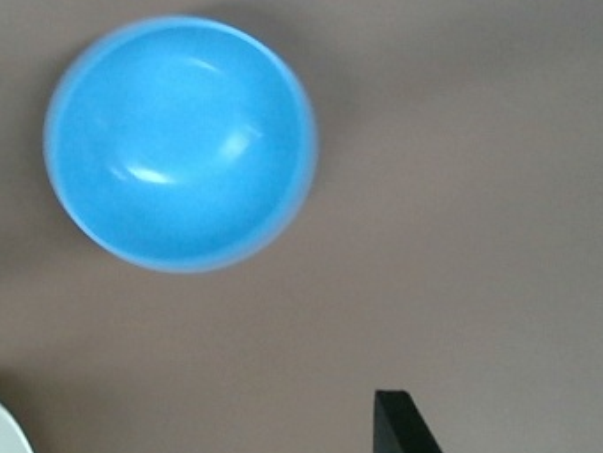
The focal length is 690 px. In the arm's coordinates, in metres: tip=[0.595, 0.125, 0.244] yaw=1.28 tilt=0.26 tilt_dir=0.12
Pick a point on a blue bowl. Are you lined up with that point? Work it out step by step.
Blue bowl: pixel (179, 131)
Where the gripper would land: (153, 124)
Offset right in the image ≈ 0.014 m
Offset up in the image ≈ -0.005 m
Image right, in the arm's axes = (cos(yaw), sin(yaw)) = (cos(1.28), sin(1.28)) = (0.287, 0.958)
Image up, in the arm's axes = (-sin(yaw), cos(yaw)) = (-0.958, 0.287)
Move = offset right × image right + offset up × image up = 0.014 × (0.287, 0.958) + (-0.005) × (-0.958, 0.287) = (0.009, 0.012) m
Goal = tip + move = (0.595, 0.125) + (0.009, 0.012) = (0.604, 0.137) m
Distance to move = √(0.009² + 0.012²) = 0.015 m
Lined up (within 0.02 m)? 0.015 < 0.02, so yes
